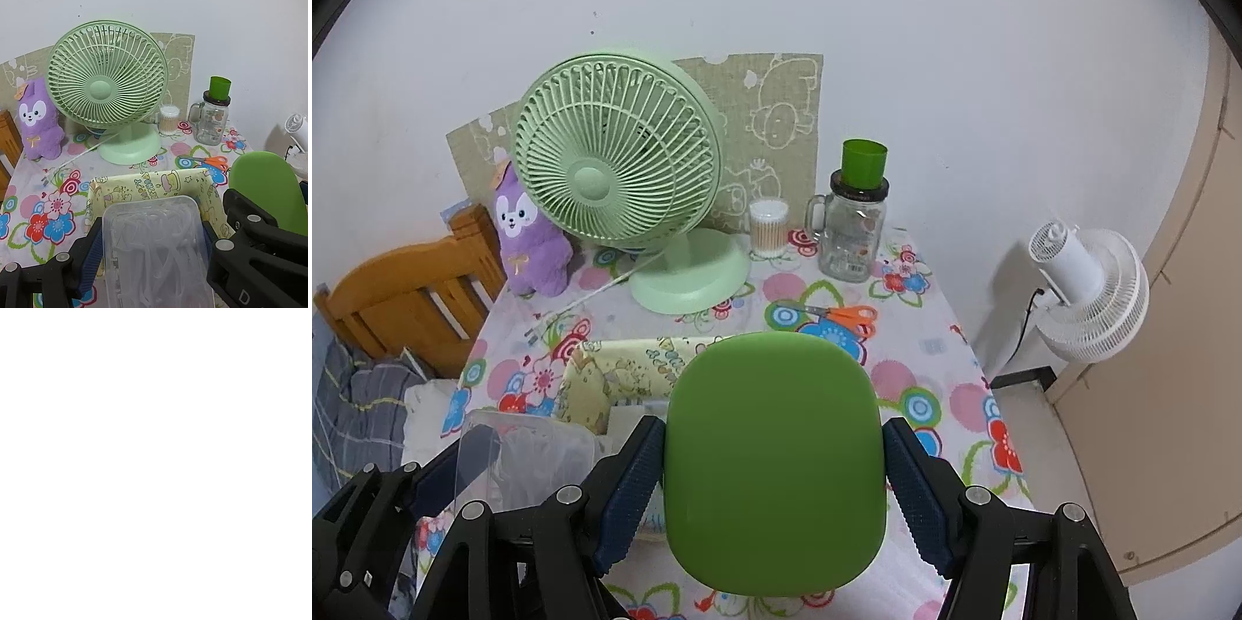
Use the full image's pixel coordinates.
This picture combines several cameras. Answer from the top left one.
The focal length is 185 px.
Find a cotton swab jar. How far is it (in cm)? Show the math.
Location: (169, 119)
Endpoints: (168, 135), (169, 104)
Span in the image = √((169 - 168)² + (135 - 104)²) = 31 px
True span ≈ 9.0 cm
Distance = focal length · true span / span in the image = 185 · 9.0 / 31 = 53.7 cm
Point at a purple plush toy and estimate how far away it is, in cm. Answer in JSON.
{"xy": [38, 123], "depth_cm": 39.2}
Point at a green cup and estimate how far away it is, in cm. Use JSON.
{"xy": [220, 88], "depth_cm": 38.0}
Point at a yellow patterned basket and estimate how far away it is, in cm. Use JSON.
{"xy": [149, 187], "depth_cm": 31.0}
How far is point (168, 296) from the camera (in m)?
0.086
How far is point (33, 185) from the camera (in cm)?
40.0
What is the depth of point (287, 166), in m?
0.130
